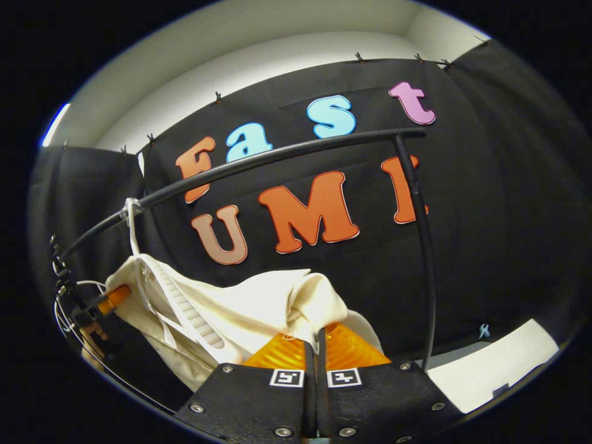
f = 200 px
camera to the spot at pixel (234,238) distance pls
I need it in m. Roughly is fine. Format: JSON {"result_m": 0.92}
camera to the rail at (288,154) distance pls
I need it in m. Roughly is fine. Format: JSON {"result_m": 0.24}
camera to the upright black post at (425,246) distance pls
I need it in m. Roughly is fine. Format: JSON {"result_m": 0.26}
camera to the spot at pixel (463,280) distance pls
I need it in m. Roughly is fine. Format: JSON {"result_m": 0.70}
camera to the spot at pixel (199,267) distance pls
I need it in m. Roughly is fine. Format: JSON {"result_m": 0.99}
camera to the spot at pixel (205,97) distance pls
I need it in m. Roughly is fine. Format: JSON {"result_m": 0.86}
